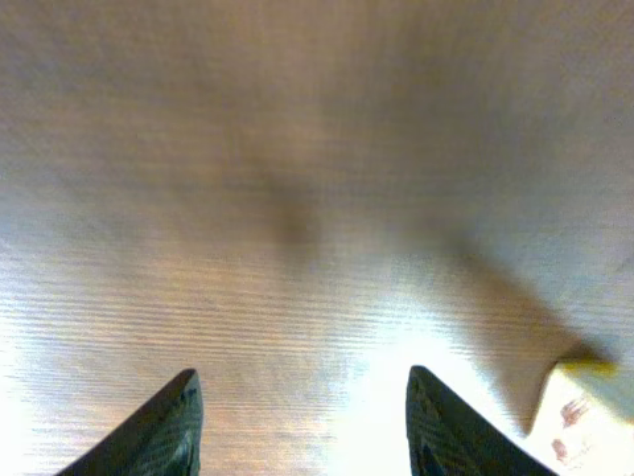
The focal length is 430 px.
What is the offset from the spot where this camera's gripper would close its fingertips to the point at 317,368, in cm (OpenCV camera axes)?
(0.3, 0.8, 4.2)

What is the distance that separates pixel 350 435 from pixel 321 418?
1.3 centimetres

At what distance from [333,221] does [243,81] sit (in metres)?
0.046

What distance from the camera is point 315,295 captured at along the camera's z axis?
0.427 ft

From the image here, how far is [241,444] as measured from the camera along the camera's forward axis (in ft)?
0.458

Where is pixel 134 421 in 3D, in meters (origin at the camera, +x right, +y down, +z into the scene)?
(-0.030, 0.030, 0.069)

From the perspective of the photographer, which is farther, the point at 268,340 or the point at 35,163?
the point at 268,340

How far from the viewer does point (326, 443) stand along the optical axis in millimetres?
145

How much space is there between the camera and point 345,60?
0.377 ft

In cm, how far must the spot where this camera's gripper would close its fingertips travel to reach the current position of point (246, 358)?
4.2

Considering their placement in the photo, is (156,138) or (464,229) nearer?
(156,138)

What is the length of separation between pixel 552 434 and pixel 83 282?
6.32 inches

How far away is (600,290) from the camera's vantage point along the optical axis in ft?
0.479

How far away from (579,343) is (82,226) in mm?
164

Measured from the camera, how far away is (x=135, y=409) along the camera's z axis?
130 mm

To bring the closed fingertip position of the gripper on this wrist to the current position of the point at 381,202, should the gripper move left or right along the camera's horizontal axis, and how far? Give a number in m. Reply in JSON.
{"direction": "right", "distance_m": 0.022}

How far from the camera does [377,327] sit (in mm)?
136

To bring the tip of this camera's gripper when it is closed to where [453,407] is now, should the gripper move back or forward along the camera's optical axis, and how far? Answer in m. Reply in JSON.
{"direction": "back", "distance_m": 0.022}

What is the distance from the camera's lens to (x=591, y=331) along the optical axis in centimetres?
15.0

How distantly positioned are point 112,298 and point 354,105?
3.43 inches

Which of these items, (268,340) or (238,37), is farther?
(268,340)

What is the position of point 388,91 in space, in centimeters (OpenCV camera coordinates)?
(2.0, -4.0, 11.9)

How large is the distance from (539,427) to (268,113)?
143 millimetres

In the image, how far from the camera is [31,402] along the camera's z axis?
4.91 inches

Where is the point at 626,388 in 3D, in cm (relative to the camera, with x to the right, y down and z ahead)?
(10.4, 5.0, 14.5)
